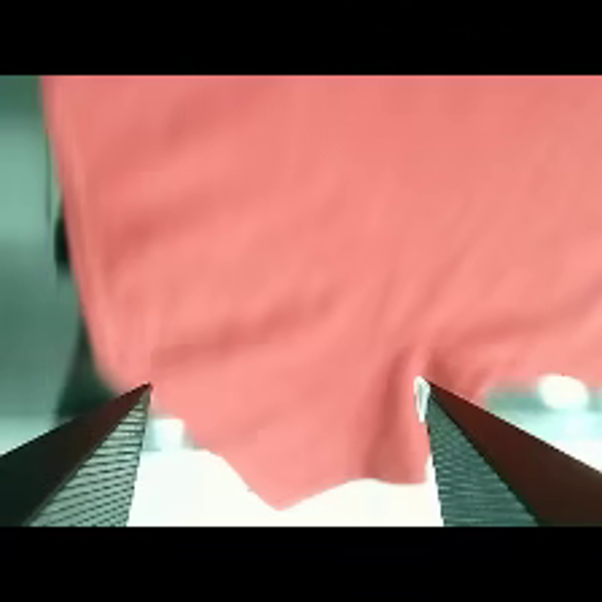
**Camera distance of the point at (22, 119)?
[1] 26.8 cm [2] 14.3 cm**
[1]

**depth of the point at (28, 119)
[1] 26.8 cm [2] 14.2 cm**
[1]

**Quick one: depth of the point at (30, 146)?
[1] 11.9 cm [2] 18.1 cm [3] 27.4 cm [4] 7.9 cm**
[3]

**What's the distance between the point at (28, 119) and the point at (22, 119)?**
0.2 cm.

